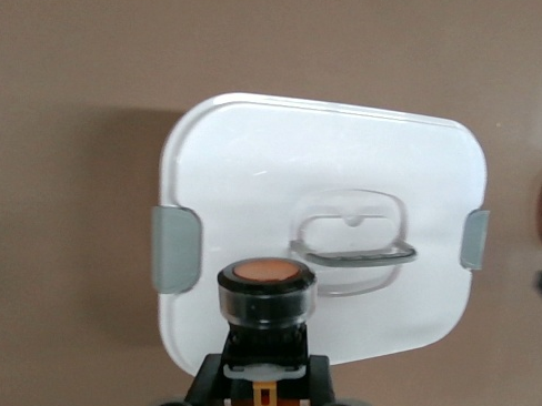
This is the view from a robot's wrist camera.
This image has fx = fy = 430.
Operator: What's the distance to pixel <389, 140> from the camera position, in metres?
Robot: Estimated at 0.382 m.
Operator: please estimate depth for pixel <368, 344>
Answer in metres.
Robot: Pixel <368, 344> sits about 0.408 m away.
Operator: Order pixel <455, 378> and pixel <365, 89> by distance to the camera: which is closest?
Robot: Pixel <365, 89>.
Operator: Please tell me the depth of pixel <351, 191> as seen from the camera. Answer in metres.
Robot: Roughly 0.376 m from the viewpoint.
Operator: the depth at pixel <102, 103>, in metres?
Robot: 0.430 m, roughly.
